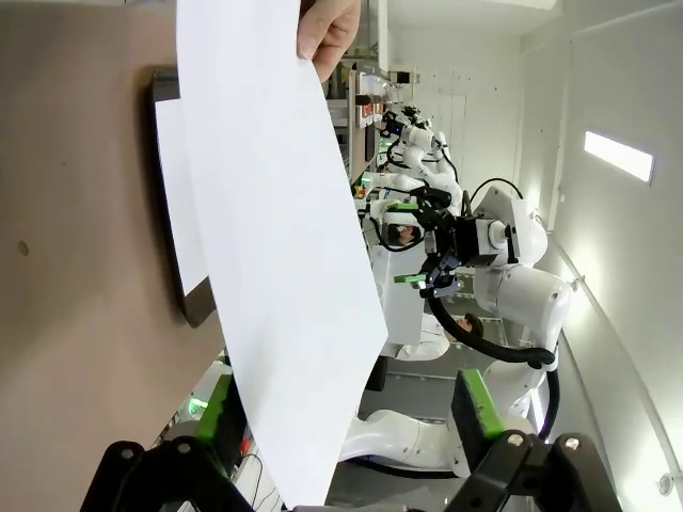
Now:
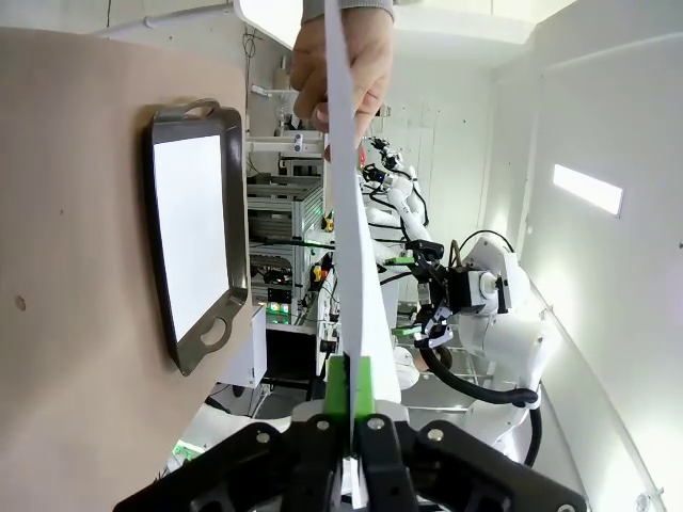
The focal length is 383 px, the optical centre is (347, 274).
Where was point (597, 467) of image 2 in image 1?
[624, 444]
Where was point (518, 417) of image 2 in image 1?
[534, 380]
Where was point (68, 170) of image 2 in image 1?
[70, 126]
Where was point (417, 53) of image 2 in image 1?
[445, 21]
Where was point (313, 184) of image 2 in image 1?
[343, 151]
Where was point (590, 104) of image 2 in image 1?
[620, 70]
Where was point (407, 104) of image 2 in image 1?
[437, 71]
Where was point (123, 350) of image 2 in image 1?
[128, 299]
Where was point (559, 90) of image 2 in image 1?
[589, 56]
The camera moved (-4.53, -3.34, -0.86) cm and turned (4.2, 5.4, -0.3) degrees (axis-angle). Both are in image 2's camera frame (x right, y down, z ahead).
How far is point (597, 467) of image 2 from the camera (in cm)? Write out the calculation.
Same point in image 1: (624, 444)
Lens distortion: too large to triangulate
Depth by eye ~ 195.4 cm
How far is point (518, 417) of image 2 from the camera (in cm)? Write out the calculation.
Same point in image 1: (534, 380)
Lens distortion: too large to triangulate
Depth by eye ~ 65.9 cm
